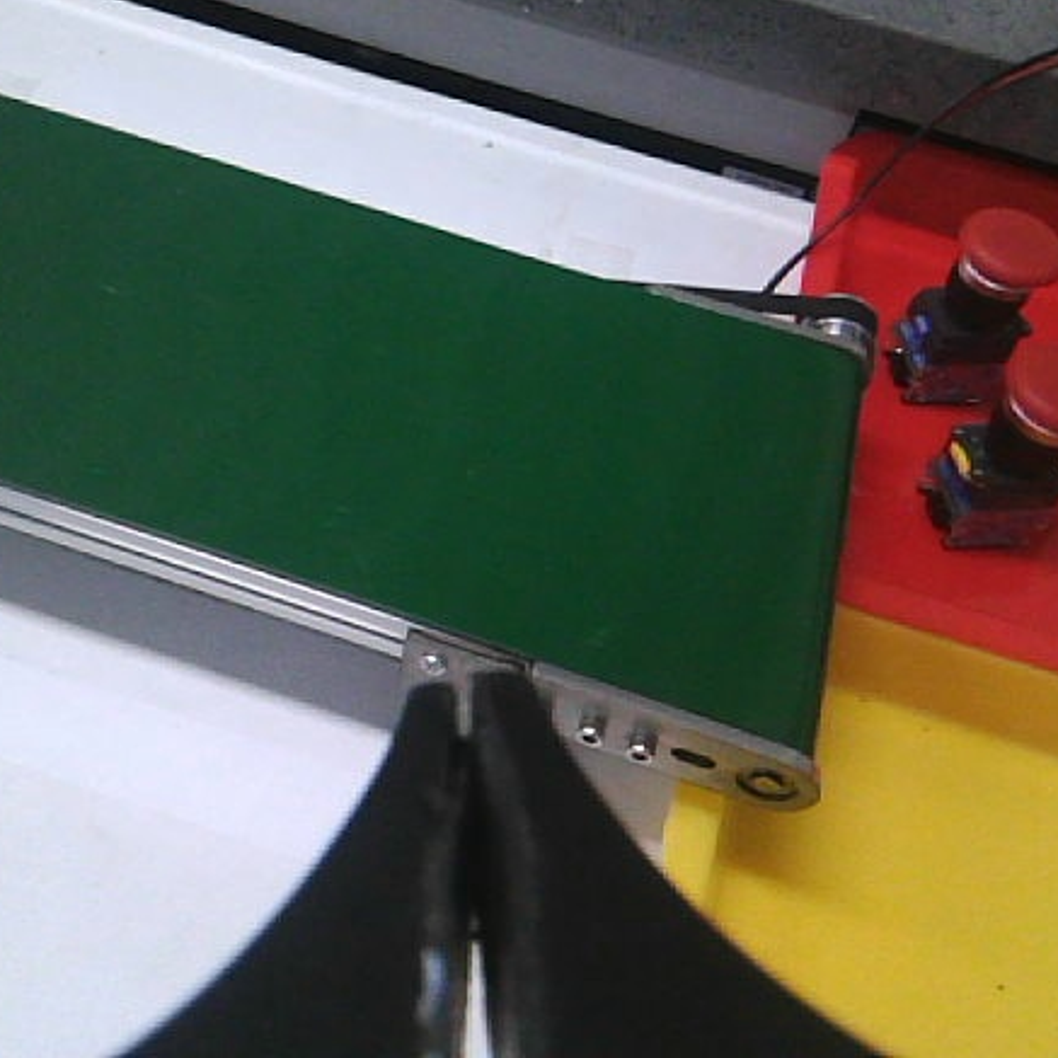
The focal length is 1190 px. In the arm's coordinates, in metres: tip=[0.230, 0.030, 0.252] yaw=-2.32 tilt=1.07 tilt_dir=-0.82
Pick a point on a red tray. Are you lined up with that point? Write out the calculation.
Red tray: pixel (1051, 604)
Where the gripper would land if lowered vertically: below the image
Offset right in the image ≈ 0.233 m
Offset up in the image ≈ 0.183 m
Image right, in the arm's axes = (cos(yaw), sin(yaw)) = (cos(-2.32), sin(-2.32)) = (-0.681, -0.732)
Image up, in the arm's axes = (-sin(yaw), cos(yaw)) = (0.732, -0.681)
Move = offset right * image right + offset up * image up = 0.233 * (-0.681, -0.732) + 0.183 * (0.732, -0.681) = (-0.025, -0.295) m
Goal = tip + move = (0.230, 0.030) + (-0.025, -0.295) = (0.205, -0.265) m
Length of the move = sqrt((-0.025)^2 + (-0.295)^2) = 0.296 m
Lined up (within 0.02 m)? 0.296 >= 0.02, so no
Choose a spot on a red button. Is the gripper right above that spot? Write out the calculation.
Red button: pixel (1013, 248)
Where the gripper would land if lowered vertically: below the image
Offset right in the image ≈ 0.212 m
Offset up in the image ≈ 0.279 m
Image right, in the arm's axes = (cos(yaw), sin(yaw)) = (cos(-2.32), sin(-2.32)) = (-0.681, -0.732)
Image up, in the arm's axes = (-sin(yaw), cos(yaw)) = (0.732, -0.681)
Move = offset right * image right + offset up * image up = 0.212 * (-0.681, -0.732) + 0.279 * (0.732, -0.681) = (0.060, -0.345) m
Goal = tip + move = (0.230, 0.030) + (0.060, -0.345) = (0.290, -0.315) m
Length of the move = sqrt(0.060^2 + (-0.345)^2) = 0.350 m
Lined up (within 0.02 m)? 0.350 >= 0.02, so no
